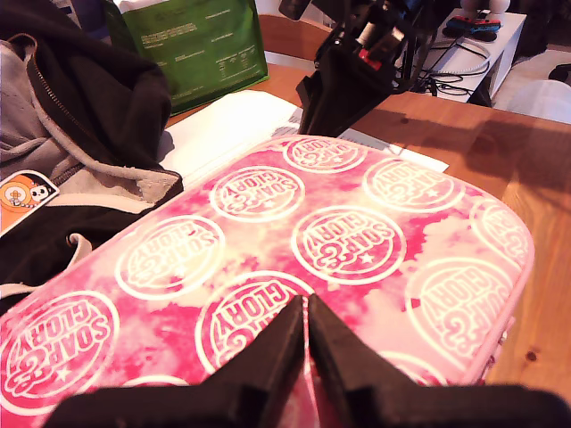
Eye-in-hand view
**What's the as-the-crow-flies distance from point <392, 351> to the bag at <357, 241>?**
Approximately 5.9 cm.

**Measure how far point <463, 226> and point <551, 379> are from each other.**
I get 12.3 cm.

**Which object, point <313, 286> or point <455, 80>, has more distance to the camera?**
The farther one is point <455, 80>.

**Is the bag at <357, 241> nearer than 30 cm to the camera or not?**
yes

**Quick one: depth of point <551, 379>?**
Point <551, 379> sits about 24.1 cm away.

